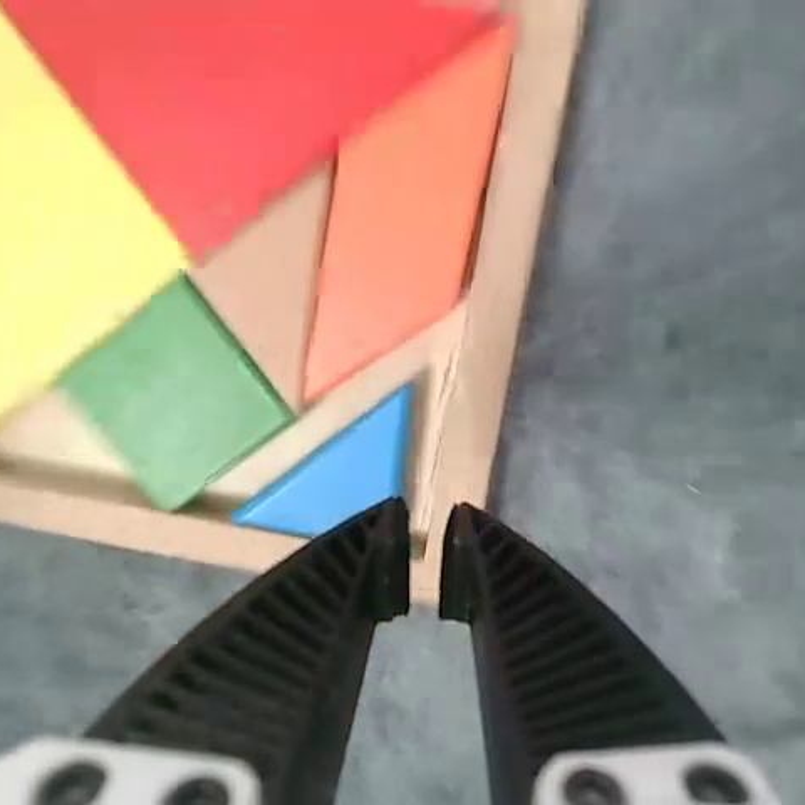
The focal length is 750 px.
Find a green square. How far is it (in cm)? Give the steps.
Pixel: (170, 394)
Opposite edges: (117, 329), (230, 466)
Apparent size = √((230 − 117)² + (466 − 329)²) = 178 px
True size ≈ 3.5 cm
Distance = focal length × true size ÷ apparent size = 750 × 3.5 ÷ 178 = 14.7 cm
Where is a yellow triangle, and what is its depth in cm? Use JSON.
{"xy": [27, 252], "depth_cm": 15.0}
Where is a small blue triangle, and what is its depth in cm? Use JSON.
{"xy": [347, 478], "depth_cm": 15.4}
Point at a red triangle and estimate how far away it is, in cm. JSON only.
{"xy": [230, 86], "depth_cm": 13.7}
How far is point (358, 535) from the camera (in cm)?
11.9
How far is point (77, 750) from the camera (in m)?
0.07
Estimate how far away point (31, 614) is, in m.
0.18
